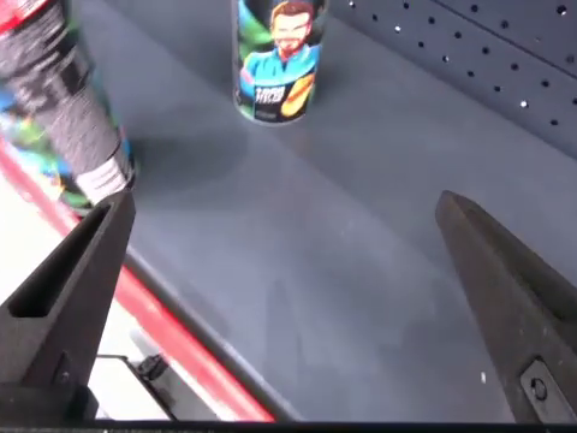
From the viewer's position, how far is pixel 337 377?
23.3 centimetres

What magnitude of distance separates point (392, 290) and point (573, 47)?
20.6 centimetres

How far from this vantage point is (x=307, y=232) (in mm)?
273

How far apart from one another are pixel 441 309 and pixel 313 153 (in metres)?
0.140

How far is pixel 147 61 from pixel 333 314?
0.262 metres

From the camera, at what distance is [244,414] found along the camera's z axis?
22.1cm

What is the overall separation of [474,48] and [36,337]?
35.3cm

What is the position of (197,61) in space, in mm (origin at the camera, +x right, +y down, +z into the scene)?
(-79, -135, 338)

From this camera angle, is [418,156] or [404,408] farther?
[418,156]

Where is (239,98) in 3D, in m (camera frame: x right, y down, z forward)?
(-0.038, -0.093, 0.308)

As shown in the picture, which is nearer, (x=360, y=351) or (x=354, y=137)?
(x=360, y=351)

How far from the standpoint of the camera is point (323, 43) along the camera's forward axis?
1.177 feet

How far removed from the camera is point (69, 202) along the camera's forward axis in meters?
0.246

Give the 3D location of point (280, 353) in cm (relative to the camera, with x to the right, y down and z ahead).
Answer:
(-0.5, 8.2, 23.6)

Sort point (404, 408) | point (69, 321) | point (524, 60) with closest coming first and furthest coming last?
point (69, 321) < point (404, 408) < point (524, 60)

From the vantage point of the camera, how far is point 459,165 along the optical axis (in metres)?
0.310

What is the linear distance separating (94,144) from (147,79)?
13.8 cm

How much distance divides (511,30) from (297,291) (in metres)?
0.244

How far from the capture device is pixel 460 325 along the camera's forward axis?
25.4cm

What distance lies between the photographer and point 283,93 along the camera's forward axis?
0.940 ft

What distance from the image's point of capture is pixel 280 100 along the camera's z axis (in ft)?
0.959

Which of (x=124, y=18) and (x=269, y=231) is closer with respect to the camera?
(x=269, y=231)

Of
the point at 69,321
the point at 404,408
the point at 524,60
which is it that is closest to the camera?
the point at 69,321
